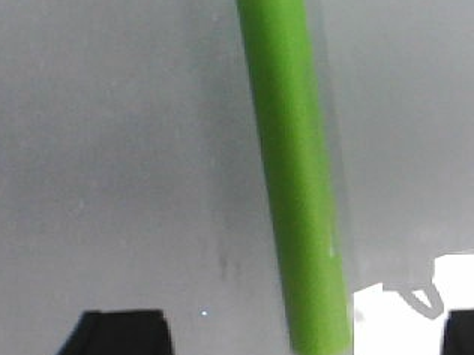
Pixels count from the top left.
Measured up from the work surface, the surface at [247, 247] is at 0.0 cm.
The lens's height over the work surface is 19.1 cm.
